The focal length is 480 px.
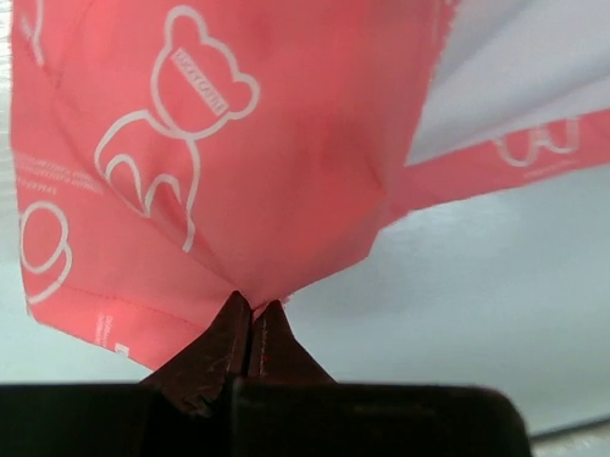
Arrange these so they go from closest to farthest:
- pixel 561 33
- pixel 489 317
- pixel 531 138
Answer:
pixel 561 33
pixel 531 138
pixel 489 317

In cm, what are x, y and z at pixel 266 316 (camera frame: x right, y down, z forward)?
(-1.0, 2.2, 12.0)

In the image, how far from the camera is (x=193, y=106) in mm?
158

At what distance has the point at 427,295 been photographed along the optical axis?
235 mm

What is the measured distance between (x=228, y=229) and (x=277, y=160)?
1.14 inches

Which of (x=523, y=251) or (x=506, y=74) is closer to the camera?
(x=506, y=74)

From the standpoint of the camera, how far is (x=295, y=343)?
0.102 m

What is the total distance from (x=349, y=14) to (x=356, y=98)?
0.027 metres

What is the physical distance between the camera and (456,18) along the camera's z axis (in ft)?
0.559

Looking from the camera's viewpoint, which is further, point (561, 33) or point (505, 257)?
point (505, 257)

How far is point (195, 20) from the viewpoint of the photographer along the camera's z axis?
15.4cm

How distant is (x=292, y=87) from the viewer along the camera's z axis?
0.165 m

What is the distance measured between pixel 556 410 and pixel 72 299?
27.2 centimetres

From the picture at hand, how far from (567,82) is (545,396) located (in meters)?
0.179

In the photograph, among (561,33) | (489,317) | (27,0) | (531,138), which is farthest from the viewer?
(489,317)

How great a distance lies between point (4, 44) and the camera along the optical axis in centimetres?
16.2

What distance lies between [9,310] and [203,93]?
0.428ft

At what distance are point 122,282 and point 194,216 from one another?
0.041 meters

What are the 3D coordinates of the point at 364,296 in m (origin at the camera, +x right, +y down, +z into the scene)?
(0.028, 0.033, 0.229)

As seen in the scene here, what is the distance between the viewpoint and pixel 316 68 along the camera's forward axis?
0.549 ft

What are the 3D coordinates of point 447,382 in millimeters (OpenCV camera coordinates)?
(77, 83, 260)

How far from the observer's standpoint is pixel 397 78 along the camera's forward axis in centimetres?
17.7
